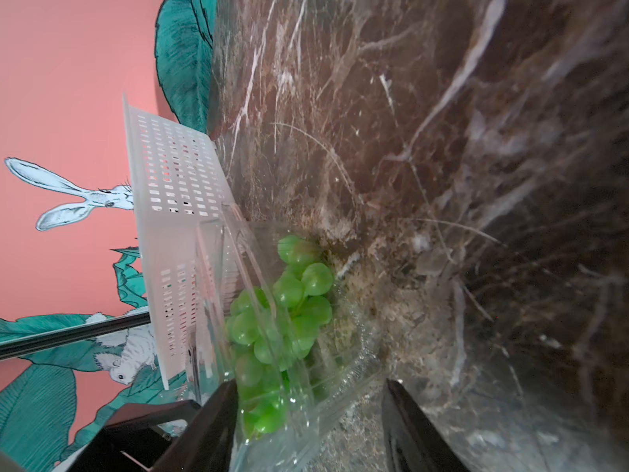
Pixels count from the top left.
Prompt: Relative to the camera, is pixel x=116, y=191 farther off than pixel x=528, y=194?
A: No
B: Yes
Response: B

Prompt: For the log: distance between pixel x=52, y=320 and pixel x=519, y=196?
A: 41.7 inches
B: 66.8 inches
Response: A

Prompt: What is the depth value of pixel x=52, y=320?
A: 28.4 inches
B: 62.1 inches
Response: A

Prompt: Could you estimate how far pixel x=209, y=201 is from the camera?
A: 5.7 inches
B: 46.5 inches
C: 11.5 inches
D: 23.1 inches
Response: C

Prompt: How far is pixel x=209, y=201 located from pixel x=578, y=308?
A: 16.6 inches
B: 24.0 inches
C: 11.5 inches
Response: C

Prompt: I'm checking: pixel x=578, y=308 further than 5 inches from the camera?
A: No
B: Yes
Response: A

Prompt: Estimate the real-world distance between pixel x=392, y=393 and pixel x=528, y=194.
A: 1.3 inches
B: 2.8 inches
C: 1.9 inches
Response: B

